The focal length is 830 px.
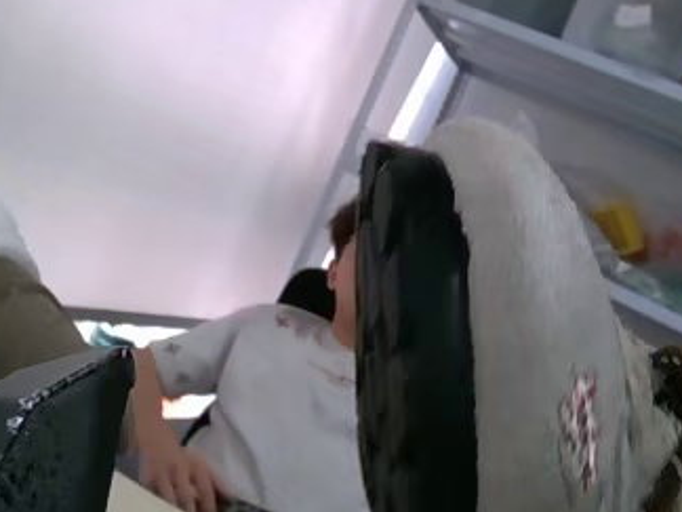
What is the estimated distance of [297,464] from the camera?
3.543ft

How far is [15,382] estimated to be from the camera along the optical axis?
0.081 metres

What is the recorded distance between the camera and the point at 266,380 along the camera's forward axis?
1.159 m

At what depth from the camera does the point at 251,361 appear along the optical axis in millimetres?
1190

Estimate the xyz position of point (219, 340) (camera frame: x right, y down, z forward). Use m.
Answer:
(-0.184, 0.128, 1.265)

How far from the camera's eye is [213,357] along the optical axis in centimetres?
125.0

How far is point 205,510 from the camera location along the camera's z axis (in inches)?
38.52

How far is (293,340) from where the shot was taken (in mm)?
1222

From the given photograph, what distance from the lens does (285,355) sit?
119.8 centimetres

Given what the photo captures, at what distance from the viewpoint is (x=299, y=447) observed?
1.093 metres

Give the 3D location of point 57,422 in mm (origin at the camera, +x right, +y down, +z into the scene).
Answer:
(-27, 16, 78)

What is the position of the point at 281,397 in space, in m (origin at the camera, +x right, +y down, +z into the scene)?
(-0.082, 0.194, 1.142)
